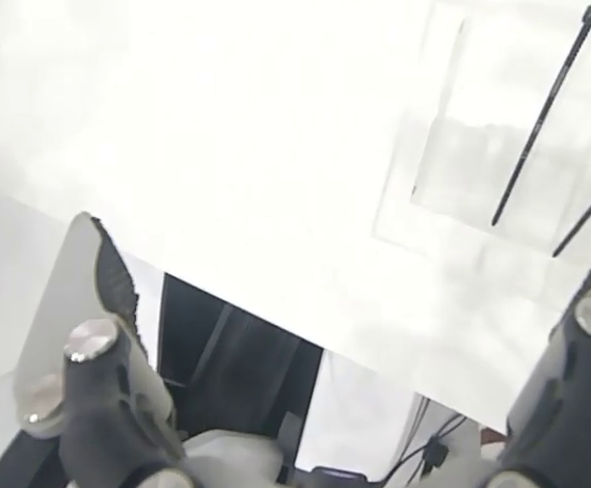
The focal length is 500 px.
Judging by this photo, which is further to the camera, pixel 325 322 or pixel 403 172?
pixel 325 322

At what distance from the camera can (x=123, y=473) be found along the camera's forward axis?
0.07 meters

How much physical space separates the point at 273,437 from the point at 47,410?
0.83 meters

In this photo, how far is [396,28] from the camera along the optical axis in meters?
0.19

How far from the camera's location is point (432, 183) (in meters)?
0.20

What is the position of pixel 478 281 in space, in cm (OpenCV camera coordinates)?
(8.7, 1.6, 21.0)

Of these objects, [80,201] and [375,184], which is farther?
[80,201]

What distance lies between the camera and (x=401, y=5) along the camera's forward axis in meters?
0.18

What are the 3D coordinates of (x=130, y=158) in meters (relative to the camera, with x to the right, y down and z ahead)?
(-0.098, -0.056, 0.299)

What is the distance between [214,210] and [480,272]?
0.495 ft

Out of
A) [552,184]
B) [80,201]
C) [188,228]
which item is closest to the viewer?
[552,184]

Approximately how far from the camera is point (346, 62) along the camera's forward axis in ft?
0.67

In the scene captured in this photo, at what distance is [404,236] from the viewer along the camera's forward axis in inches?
8.70

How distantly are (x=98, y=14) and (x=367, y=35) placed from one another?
0.17 meters

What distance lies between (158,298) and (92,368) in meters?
0.81

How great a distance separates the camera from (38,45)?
0.31m

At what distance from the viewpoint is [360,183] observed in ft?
0.73
